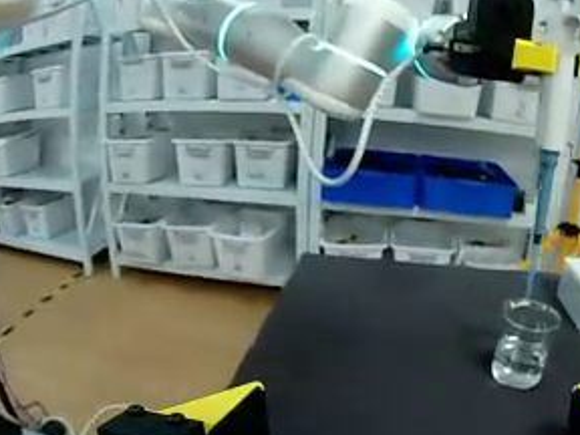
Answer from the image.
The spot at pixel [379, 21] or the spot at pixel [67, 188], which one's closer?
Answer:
The spot at pixel [379, 21].
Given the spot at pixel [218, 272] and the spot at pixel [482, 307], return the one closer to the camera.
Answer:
The spot at pixel [482, 307].
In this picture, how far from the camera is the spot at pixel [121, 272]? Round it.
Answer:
About 2.4 meters.
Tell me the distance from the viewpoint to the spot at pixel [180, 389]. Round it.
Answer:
About 1.5 meters.
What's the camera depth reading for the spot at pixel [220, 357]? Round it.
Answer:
About 1.7 meters.
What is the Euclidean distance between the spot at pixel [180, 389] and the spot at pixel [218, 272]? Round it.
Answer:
About 0.7 meters.
